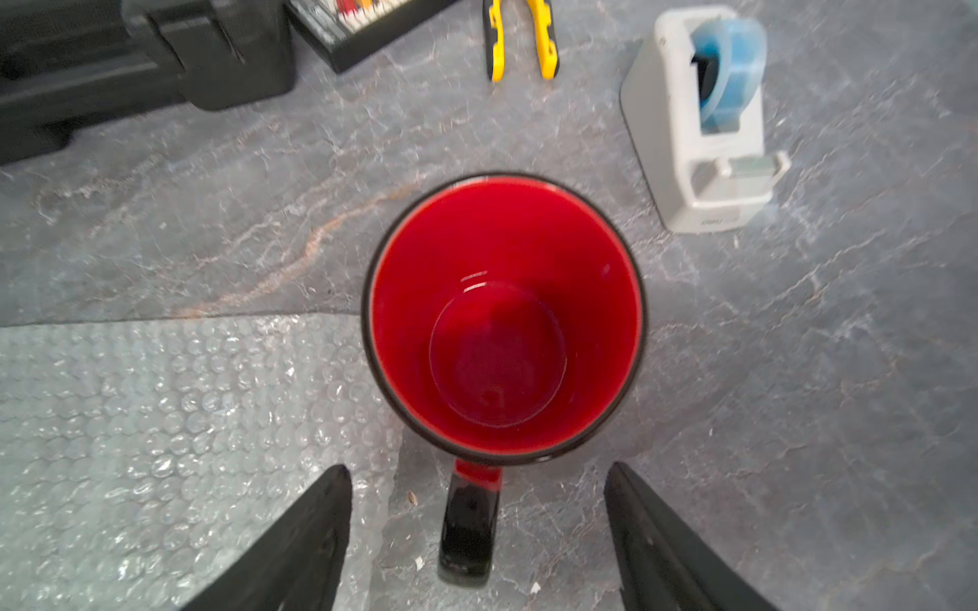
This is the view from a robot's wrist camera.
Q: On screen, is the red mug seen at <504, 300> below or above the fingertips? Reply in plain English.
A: In the photo, the red mug seen at <504, 300> is above the fingertips.
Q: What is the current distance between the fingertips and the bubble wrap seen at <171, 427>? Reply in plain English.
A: Measured from the fingertips, the bubble wrap seen at <171, 427> is 19.1 centimetres away.
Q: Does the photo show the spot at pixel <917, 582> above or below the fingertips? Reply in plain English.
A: In the photo, the spot at pixel <917, 582> is below the fingertips.
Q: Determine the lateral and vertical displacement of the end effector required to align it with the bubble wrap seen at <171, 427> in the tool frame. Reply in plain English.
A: The in-plane displacement from the gripper axis to the bubble wrap seen at <171, 427> amounts to 16.9 centimetres to the left and 5.4 centimetres down.
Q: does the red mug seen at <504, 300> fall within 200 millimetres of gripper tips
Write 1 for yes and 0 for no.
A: 1
